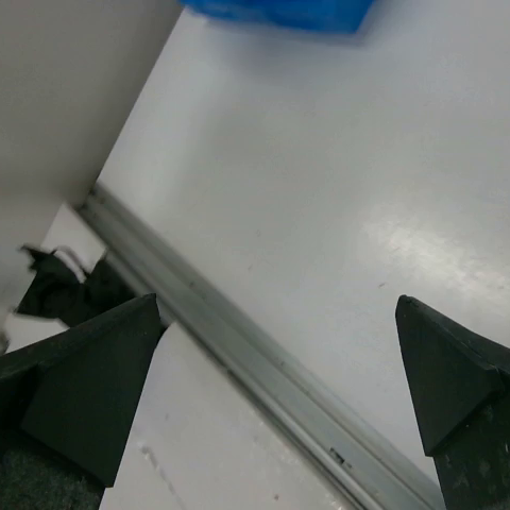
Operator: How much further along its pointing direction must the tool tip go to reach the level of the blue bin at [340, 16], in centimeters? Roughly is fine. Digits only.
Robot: 38
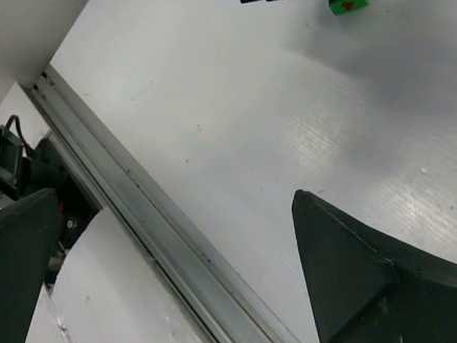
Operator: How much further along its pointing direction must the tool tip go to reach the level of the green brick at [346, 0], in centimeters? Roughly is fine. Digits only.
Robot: 27
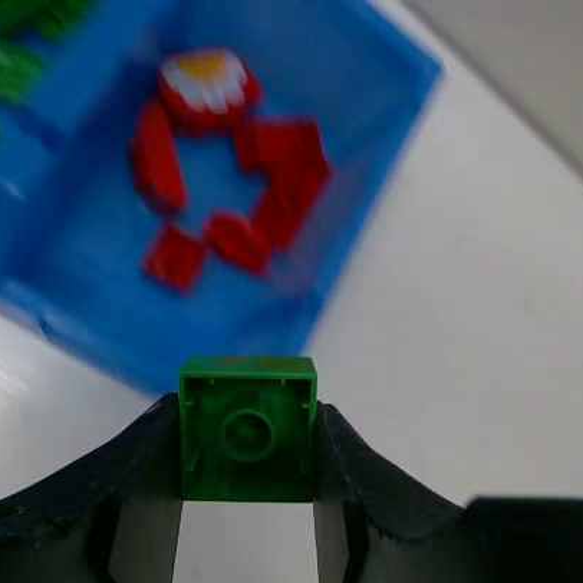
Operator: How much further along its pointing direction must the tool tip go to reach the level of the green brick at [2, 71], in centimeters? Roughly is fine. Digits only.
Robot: 25
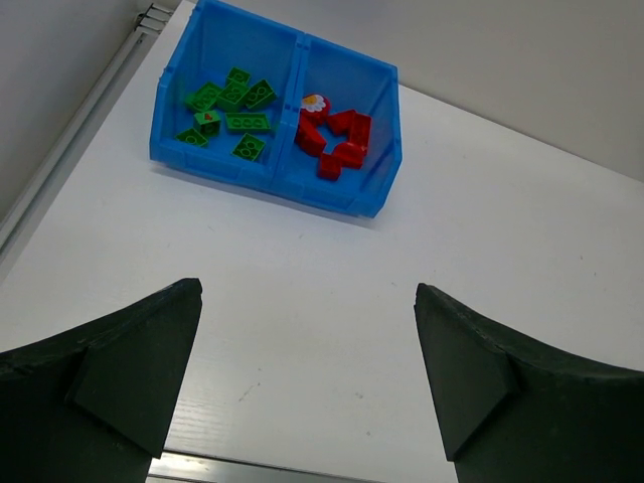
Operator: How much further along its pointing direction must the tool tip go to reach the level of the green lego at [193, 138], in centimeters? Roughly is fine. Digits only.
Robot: 36
